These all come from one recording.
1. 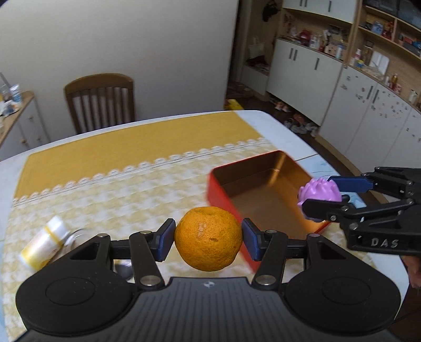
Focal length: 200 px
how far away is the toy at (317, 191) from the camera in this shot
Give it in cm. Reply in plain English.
About 17.6 cm from the camera.
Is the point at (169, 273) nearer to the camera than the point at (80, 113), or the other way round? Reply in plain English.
That would be the point at (169, 273).
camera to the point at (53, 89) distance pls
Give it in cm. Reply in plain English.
78.3 cm from the camera.
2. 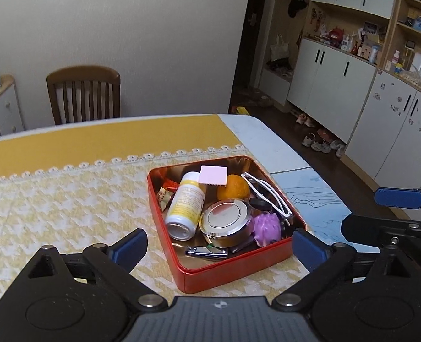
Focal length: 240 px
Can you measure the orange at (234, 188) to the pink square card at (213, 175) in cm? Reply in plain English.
Roughly 3.7 cm in a straight line.
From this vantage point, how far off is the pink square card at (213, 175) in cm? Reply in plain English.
It's roughly 35.9 cm from the lens.
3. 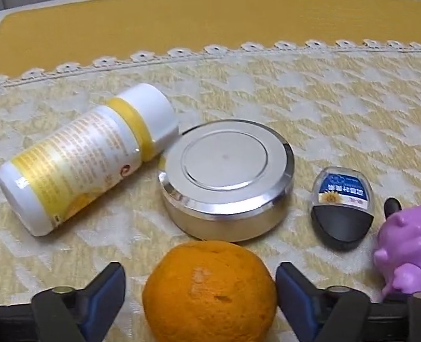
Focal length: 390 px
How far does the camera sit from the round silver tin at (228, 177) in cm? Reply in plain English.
Maybe 20.5 cm.
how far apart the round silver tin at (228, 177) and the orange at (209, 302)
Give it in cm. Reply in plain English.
Straight line: 8.9 cm.
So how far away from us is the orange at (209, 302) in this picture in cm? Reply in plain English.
12.6 cm, roughly.
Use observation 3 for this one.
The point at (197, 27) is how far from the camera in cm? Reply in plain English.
Around 39.3 cm.
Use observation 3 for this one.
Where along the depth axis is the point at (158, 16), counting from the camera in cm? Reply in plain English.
It's 41.2 cm away.
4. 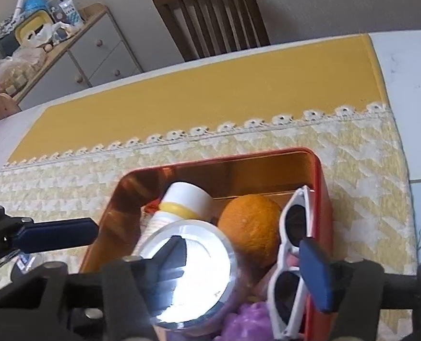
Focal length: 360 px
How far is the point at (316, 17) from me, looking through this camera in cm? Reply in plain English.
I'd say 110.5 cm.
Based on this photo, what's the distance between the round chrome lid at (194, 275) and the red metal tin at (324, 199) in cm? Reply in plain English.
That's roughly 10.7 cm.
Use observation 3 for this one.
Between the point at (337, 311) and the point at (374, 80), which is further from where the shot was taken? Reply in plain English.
The point at (374, 80), it's more distant.
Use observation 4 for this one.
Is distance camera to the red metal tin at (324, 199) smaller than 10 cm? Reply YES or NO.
NO.
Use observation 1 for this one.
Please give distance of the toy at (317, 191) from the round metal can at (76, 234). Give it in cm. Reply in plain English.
About 35.3 cm.
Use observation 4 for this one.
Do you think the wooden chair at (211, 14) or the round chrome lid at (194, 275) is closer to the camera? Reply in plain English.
It looks like the round chrome lid is nearer.
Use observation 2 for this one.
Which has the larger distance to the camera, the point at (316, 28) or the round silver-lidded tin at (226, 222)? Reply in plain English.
The point at (316, 28) is the more distant one.
